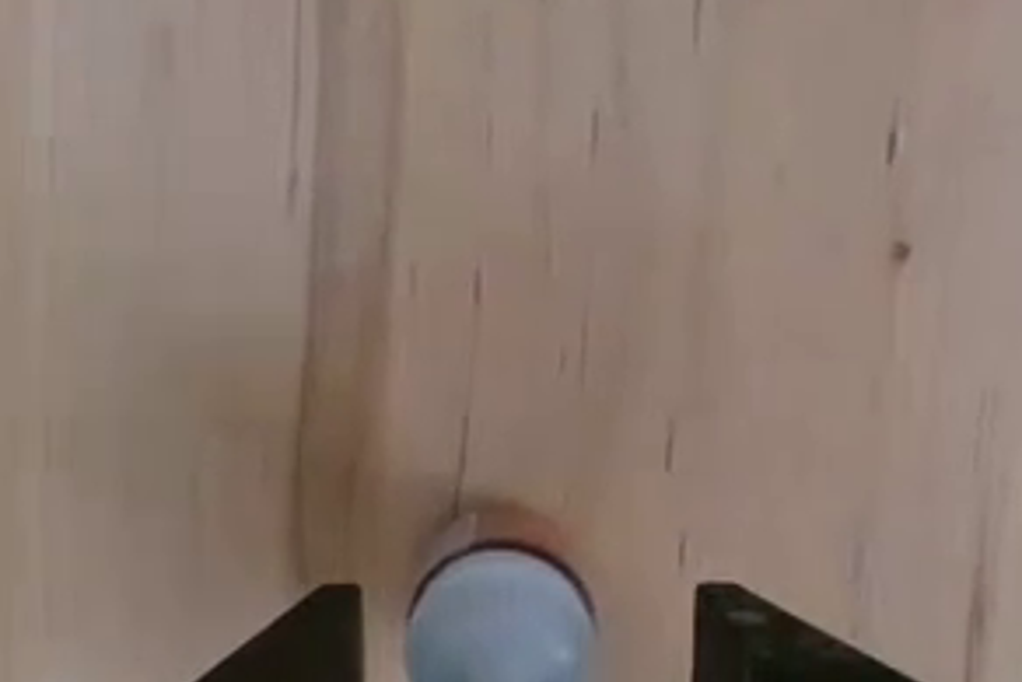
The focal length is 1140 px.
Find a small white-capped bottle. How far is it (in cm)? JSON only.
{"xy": [502, 627], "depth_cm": 9.9}
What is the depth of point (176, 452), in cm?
13.6
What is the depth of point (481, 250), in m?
0.13
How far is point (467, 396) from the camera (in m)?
0.13
